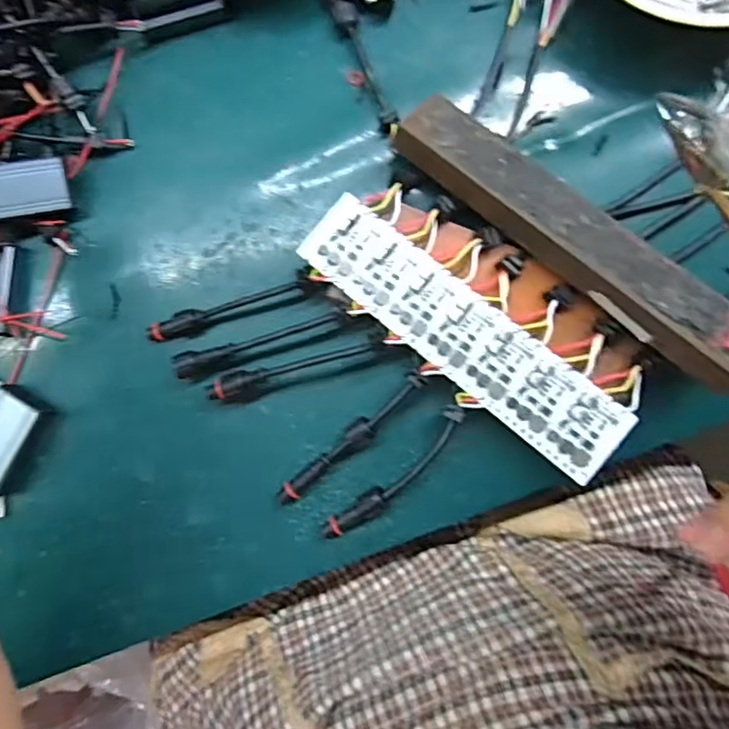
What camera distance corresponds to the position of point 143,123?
0.298 metres

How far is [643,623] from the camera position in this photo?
313 millimetres

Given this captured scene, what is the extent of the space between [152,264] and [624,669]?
0.312 meters

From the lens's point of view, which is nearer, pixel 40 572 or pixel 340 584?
pixel 40 572

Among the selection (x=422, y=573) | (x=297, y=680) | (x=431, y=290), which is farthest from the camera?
(x=422, y=573)

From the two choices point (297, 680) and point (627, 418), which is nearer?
point (627, 418)

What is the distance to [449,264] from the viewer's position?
281mm

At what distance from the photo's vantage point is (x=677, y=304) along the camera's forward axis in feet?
0.865

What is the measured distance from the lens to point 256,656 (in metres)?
0.356

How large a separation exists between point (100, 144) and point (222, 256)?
0.094 meters

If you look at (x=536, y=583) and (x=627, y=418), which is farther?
(x=536, y=583)

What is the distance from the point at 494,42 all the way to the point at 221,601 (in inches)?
13.13

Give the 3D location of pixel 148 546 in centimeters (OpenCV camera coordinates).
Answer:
(-11.6, 9.6, 30.1)

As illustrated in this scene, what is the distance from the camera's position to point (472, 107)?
0.300 metres

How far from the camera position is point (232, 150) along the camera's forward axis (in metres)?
0.301

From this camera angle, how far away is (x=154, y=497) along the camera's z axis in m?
0.302

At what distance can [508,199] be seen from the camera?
26.7 centimetres

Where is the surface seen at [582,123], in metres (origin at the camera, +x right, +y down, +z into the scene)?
(0.116, -0.132, 0.305)

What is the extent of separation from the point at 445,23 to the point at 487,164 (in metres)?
0.101

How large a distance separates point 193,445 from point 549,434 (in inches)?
7.09

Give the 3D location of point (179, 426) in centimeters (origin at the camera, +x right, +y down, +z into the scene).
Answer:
(-10.2, 3.3, 30.1)

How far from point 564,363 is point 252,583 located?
0.189 metres

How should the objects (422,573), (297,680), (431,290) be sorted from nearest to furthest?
(431,290)
(297,680)
(422,573)
